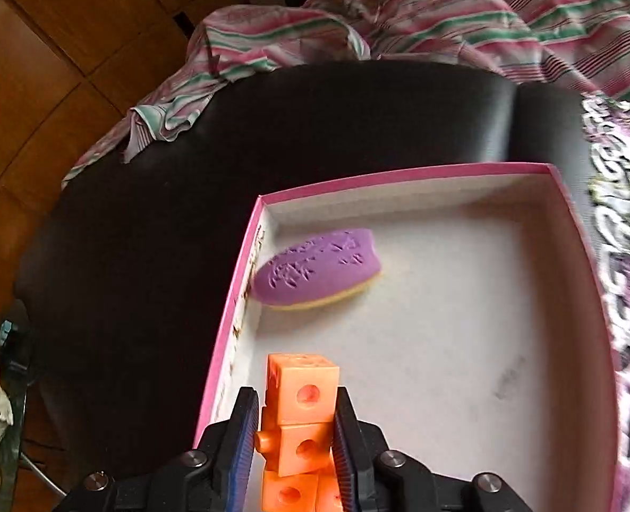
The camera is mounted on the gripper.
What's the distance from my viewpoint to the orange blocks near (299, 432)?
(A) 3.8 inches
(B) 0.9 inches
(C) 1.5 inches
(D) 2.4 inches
(A)
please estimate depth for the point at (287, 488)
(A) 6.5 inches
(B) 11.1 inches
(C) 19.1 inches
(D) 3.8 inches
(D)
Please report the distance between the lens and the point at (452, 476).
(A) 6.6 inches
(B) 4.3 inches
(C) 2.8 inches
(B)
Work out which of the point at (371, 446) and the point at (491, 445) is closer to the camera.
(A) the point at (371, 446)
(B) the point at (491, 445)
(A)
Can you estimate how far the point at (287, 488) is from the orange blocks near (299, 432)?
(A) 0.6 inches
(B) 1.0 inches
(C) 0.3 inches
(B)
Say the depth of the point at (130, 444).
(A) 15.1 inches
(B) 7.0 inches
(B)
